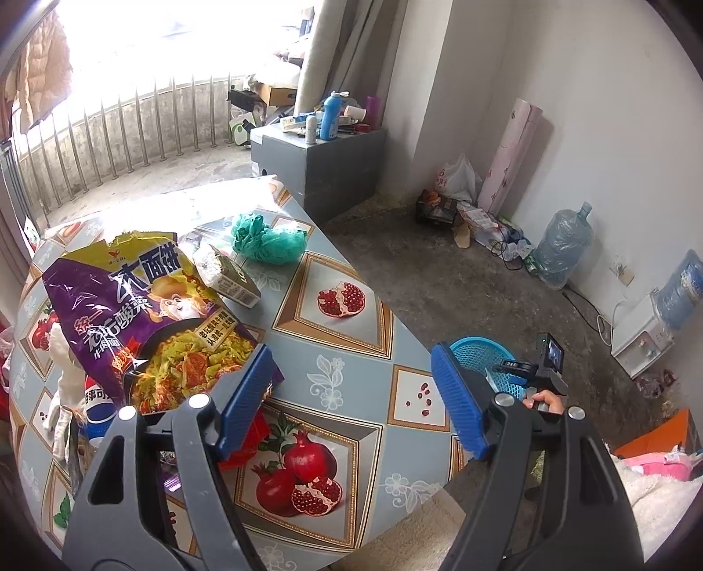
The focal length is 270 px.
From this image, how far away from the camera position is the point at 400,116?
47.66 inches

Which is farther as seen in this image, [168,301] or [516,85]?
[516,85]

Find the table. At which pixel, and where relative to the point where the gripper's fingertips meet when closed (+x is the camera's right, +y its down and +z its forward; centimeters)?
[352, 382], offset (-0.1, 7.1, 13.1)

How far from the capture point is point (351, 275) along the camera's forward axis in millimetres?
371

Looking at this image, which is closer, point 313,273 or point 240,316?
point 240,316

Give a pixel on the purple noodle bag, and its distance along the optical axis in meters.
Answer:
(145,316), 0.168 meters

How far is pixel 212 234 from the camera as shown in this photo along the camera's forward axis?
0.379 metres

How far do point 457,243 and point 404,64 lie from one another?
0.984 metres

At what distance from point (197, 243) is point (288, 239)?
162mm

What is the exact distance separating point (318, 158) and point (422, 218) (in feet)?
2.151

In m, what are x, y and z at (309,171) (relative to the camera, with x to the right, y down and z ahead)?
(-0.165, -0.405, 0.941)

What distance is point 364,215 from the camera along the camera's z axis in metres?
1.345

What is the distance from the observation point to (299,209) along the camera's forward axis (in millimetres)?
462

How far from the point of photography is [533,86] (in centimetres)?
99.8

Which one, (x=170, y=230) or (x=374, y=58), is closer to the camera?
(x=170, y=230)

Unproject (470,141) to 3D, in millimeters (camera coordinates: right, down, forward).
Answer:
(736, -871, 1424)

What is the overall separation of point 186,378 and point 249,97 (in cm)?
176.6

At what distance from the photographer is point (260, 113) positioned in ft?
4.836

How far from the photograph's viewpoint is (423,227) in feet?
4.415
